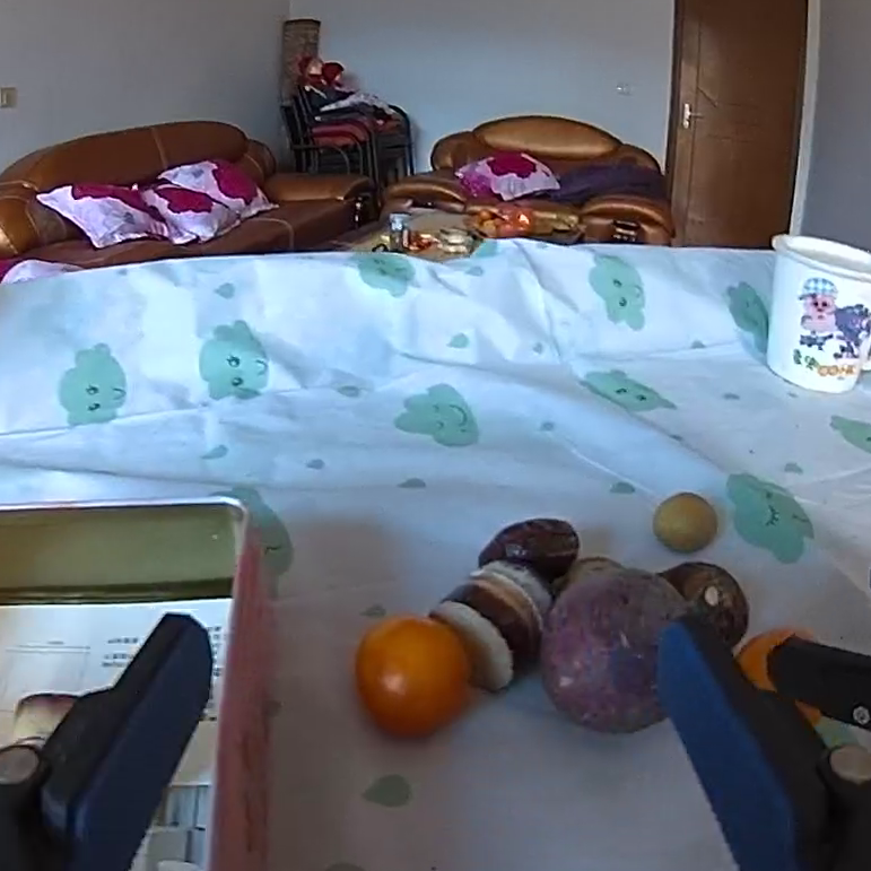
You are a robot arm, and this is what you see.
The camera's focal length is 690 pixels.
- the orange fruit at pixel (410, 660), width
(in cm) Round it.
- The width of the orange fruit at pixel (410, 660) is 3 cm.
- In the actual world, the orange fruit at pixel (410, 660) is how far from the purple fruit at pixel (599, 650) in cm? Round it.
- distance from the orange fruit at pixel (410, 660) to the purple fruit at pixel (599, 650) is roughly 5 cm
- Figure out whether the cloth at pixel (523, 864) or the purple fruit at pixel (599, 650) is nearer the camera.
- Comparing how far the purple fruit at pixel (599, 650) and the cloth at pixel (523, 864) are from the camera, the nearer is the cloth.
